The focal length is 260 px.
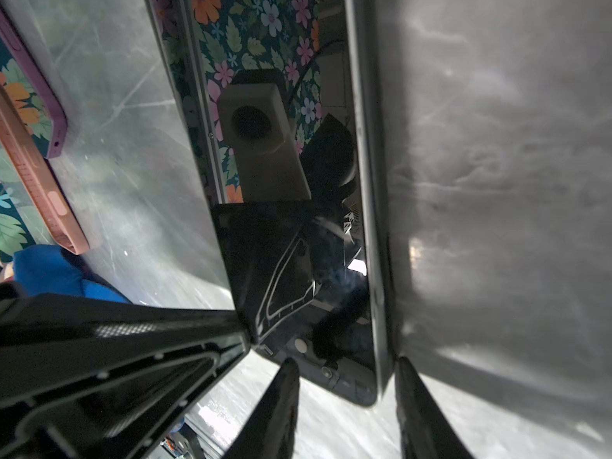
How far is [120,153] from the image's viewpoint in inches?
6.72

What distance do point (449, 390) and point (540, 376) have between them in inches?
1.16

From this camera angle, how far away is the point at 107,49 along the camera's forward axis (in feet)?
0.44

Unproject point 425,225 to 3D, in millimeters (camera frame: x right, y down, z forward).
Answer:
(34, -1, 69)

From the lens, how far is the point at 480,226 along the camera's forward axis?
60 millimetres

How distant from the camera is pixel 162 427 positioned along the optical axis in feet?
0.37

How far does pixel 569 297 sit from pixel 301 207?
0.241ft

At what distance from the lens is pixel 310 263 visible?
9.1 centimetres

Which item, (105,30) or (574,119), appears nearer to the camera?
(574,119)

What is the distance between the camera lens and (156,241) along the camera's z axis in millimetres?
191

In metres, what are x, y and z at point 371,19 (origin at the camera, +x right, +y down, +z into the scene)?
(0.016, -0.047, 0.059)

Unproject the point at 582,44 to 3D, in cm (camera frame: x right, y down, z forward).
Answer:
(4.9, -3.1, 3.9)

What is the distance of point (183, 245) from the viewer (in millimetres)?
169

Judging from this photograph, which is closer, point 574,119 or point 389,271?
point 574,119

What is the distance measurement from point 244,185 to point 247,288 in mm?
42

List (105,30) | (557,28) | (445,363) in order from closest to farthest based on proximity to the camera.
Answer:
(557,28)
(445,363)
(105,30)

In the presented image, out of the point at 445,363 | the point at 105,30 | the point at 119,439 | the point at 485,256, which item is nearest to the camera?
the point at 485,256

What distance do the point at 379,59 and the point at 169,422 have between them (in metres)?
0.14

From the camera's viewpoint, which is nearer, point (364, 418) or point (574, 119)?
point (574, 119)

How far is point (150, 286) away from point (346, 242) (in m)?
0.21

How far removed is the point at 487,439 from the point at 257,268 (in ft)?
0.33

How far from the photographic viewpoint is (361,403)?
9.7 cm

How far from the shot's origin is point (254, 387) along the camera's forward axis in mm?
190
